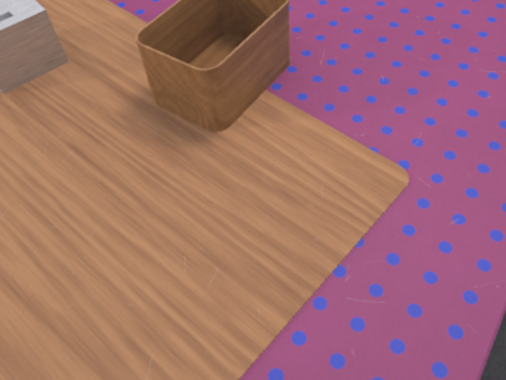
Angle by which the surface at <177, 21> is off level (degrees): 90°
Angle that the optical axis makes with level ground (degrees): 53°
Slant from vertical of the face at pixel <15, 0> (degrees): 90°
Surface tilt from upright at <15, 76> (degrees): 0°
